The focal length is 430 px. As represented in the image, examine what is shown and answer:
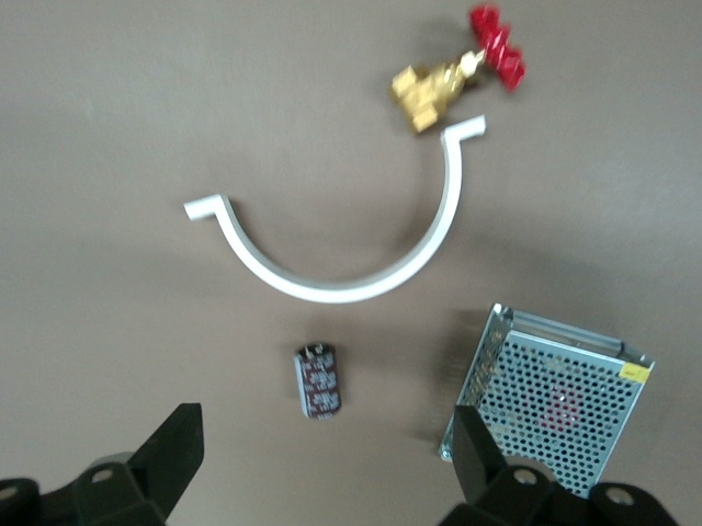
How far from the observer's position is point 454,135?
261 millimetres

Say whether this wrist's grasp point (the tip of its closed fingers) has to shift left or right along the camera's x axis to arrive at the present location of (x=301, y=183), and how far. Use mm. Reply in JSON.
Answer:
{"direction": "left", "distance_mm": 26}

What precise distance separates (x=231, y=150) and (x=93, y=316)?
16.5 centimetres

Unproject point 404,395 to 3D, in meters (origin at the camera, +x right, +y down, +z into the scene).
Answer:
(0.038, 0.098, 0.327)

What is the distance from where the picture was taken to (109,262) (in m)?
0.309

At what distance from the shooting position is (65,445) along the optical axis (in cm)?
34.5

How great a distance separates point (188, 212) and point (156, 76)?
94 millimetres

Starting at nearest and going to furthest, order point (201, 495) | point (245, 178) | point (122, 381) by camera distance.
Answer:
1. point (245, 178)
2. point (122, 381)
3. point (201, 495)

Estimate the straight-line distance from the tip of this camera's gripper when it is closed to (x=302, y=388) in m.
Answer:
0.141

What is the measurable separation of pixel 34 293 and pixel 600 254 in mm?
415

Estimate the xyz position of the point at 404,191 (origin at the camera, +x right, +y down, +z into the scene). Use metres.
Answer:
(0.034, -0.052, 0.292)

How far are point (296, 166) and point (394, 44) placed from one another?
10.0cm

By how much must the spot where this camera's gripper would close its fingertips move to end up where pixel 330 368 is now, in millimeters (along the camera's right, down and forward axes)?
(-6, 9, 134)

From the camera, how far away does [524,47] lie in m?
0.269

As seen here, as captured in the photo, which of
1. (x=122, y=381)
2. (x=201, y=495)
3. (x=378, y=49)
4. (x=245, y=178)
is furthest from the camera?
(x=201, y=495)

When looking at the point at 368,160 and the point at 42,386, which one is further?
the point at 42,386

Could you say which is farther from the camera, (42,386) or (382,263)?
(42,386)

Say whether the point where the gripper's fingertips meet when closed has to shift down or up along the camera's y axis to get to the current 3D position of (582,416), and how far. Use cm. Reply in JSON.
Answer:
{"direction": "down", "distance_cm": 3.9}

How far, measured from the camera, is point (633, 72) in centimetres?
27.1

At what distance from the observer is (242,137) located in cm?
28.6

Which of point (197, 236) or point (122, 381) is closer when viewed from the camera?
point (197, 236)

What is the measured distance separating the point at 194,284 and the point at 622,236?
307mm

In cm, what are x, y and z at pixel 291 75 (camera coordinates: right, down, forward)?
(-4.1, -12.6, 27.6)

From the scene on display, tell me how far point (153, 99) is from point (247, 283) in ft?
0.457

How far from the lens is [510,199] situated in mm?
291

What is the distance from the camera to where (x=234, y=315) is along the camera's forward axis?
0.316 m

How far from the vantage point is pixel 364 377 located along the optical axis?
0.324 m
